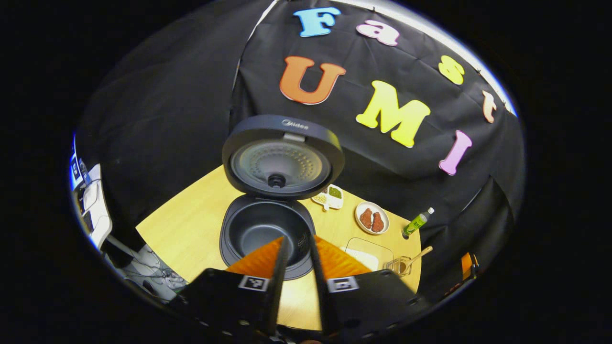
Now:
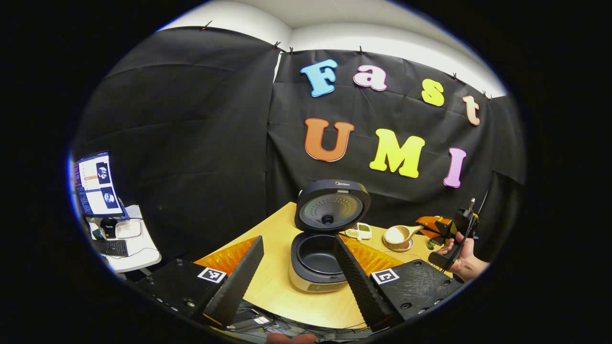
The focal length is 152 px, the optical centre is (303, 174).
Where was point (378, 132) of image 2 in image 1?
[376, 83]
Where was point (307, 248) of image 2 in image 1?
[249, 218]
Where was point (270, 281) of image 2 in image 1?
[204, 251]
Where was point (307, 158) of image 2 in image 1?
[280, 98]
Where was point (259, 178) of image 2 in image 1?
[224, 121]
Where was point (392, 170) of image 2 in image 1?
[383, 130]
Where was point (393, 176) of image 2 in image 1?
[382, 138]
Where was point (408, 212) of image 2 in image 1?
[391, 186]
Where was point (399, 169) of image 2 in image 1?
[392, 132]
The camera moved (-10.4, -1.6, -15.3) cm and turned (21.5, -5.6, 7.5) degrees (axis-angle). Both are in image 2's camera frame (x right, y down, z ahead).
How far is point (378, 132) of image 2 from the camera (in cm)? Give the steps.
In image 1: (376, 83)
Lens distortion: too large to triangulate
Depth by eye ~ 80.2 cm
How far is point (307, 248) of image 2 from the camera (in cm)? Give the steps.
In image 1: (249, 218)
Lens distortion: too large to triangulate
Depth by eye ~ 45.8 cm
